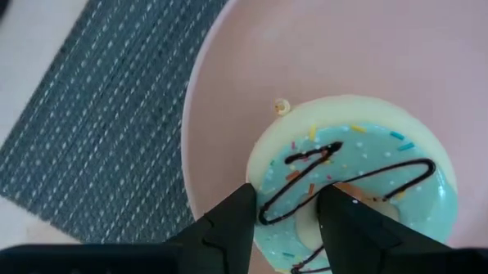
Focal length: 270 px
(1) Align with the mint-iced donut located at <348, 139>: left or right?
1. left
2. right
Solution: 2. right
